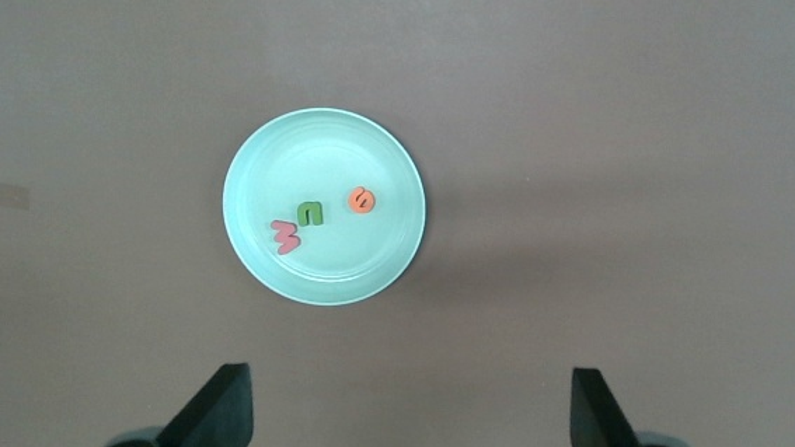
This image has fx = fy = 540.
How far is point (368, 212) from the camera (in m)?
0.55
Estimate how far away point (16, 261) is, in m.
0.56
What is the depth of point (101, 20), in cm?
52.8
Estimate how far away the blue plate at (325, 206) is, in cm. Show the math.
Real span ≈ 19.8 cm
Edge pixels: (252, 135), (395, 278)
Span in pixels = √((395 - 252)² + (278 - 135)²) = 202 px
Depth = focal length · real span / span in pixels = 540 · 19.8 / 202 = 52.9 cm
